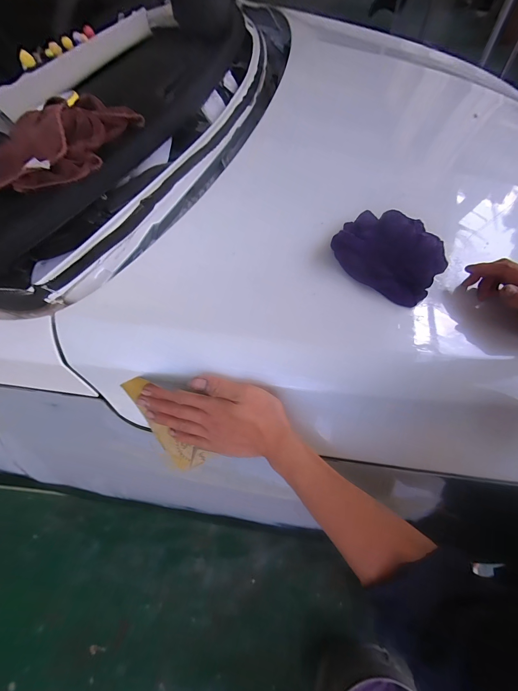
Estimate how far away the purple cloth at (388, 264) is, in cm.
40.1
